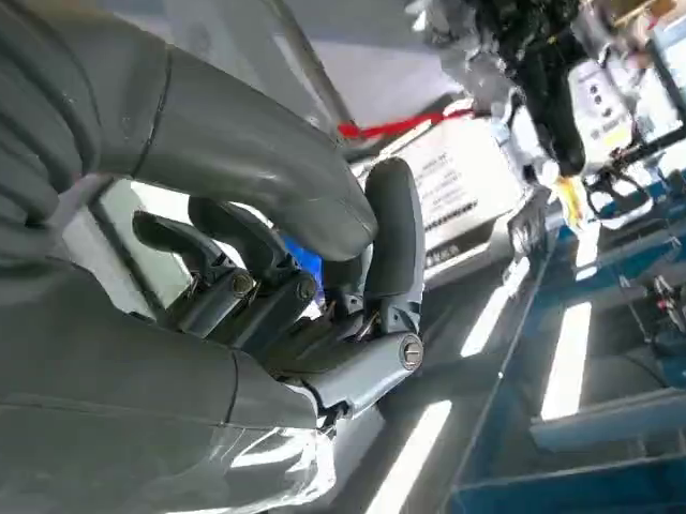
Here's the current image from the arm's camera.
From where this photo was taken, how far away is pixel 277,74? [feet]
4.5 feet.
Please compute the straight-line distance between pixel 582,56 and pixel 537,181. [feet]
1.8 feet.
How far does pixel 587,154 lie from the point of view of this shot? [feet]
5.6 feet.
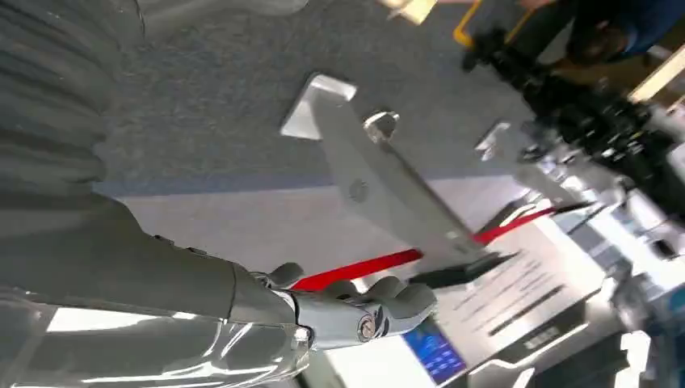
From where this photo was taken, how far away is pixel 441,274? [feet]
3.8 feet.
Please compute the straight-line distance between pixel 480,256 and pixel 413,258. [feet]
0.7 feet.
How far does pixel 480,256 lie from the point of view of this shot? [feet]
3.9 feet.
